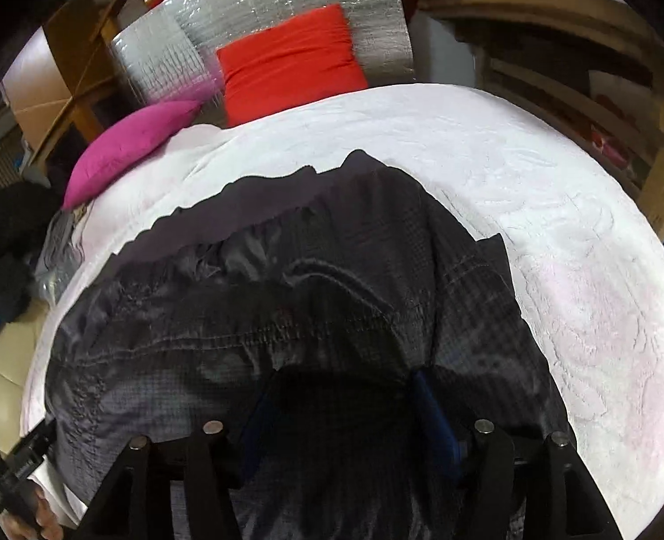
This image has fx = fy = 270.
[request] Next: the spot at pixel (344,374) or the spot at pixel (116,281), which is closer to the camera? Answer in a sentence.
[reply] Checking the spot at pixel (344,374) against the spot at pixel (116,281), the one with less depth is the spot at pixel (344,374).
[request] If I drew a straight line from the spot at pixel (450,227) to the spot at pixel (344,374), how long would it be? Answer in a sentence.
[reply] As the crow flies, the spot at pixel (450,227) to the spot at pixel (344,374) is 3.7in.
[request] What depth would a depth sensor at the camera report for the spot at pixel (300,524)? Answer in a sentence.
[reply] Along the camera's viewing axis, the spot at pixel (300,524) is 2.8in out.
[request] how far the spot at pixel (460,343) from the spot at pixel (116,281)
Answer in a sentence.
[reply] The real-world distance between the spot at pixel (460,343) and the spot at pixel (116,281) is approximately 10.8in.
